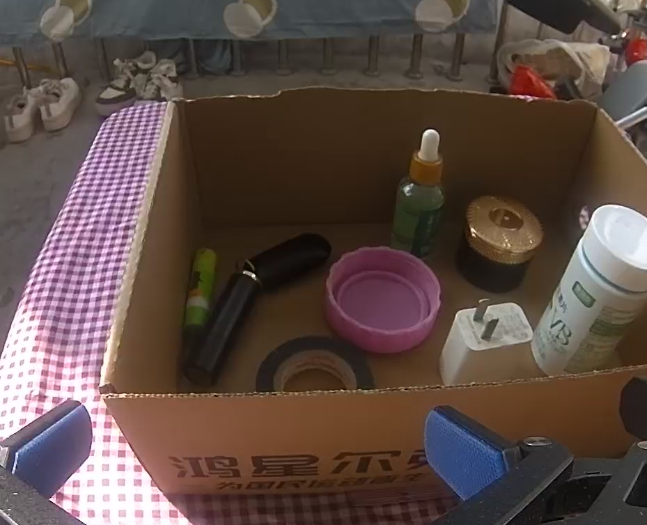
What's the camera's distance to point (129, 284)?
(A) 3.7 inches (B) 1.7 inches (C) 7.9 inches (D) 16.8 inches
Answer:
(C)
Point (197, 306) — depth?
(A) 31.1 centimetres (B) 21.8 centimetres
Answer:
(A)
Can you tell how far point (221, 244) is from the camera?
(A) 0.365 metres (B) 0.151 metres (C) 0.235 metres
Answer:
(A)
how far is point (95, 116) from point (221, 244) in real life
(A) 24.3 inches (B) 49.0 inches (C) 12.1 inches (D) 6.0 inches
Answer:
(B)
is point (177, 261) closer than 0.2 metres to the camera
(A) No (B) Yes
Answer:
(A)
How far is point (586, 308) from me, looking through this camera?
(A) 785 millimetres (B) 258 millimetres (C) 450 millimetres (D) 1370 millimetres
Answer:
(B)
